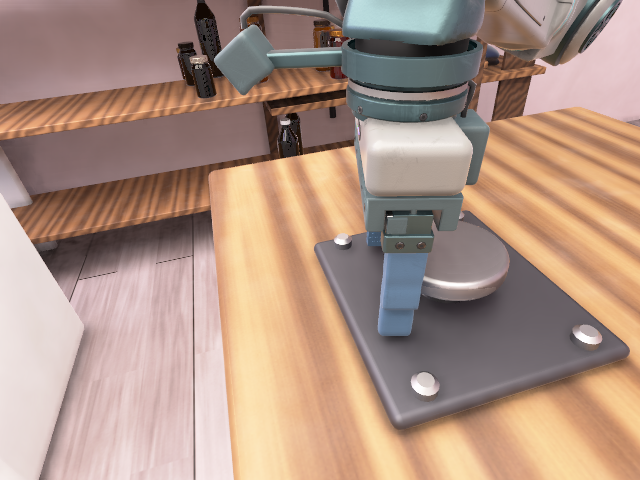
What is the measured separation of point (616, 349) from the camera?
23.6cm

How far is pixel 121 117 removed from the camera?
1311 millimetres

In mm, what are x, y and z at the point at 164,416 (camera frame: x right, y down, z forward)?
(-444, 504, 1098)

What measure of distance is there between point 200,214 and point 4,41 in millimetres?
1022

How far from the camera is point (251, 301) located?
30.9cm

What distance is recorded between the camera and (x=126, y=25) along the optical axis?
158.9 cm

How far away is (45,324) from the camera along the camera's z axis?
114.4 cm

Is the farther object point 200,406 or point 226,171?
point 200,406

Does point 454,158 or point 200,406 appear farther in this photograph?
point 200,406

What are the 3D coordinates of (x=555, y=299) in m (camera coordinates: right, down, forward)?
(0.166, 0.042, 0.272)

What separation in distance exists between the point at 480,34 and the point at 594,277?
8.62 inches

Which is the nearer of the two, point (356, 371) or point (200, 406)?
point (356, 371)

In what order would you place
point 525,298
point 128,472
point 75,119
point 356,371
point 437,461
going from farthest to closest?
1. point 75,119
2. point 128,472
3. point 525,298
4. point 356,371
5. point 437,461

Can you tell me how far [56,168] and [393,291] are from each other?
2085mm

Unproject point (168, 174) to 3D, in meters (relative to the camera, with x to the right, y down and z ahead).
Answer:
(-0.726, -0.314, 1.843)

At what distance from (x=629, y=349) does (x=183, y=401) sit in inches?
45.20

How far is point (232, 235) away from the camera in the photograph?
0.388 m

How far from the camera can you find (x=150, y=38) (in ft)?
5.367

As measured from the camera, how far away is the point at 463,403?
0.216m

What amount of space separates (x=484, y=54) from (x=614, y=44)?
136.1 centimetres

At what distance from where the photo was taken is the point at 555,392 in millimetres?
228

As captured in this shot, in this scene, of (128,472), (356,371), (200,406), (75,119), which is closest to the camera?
(356,371)

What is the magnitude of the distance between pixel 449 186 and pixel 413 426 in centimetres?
13.3
